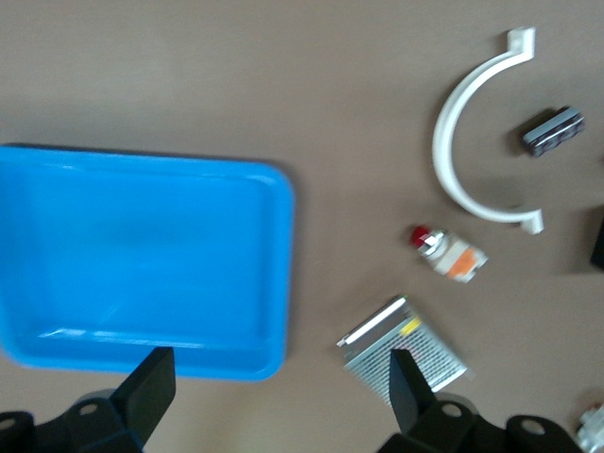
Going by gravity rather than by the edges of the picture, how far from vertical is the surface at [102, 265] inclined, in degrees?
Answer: 90
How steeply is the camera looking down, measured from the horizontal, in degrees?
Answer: 69
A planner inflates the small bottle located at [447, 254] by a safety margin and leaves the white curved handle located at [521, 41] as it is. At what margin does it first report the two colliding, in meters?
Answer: 0.028
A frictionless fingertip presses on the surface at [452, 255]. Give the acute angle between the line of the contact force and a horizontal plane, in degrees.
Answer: 84
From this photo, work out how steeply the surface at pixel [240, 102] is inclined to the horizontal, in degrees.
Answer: 0
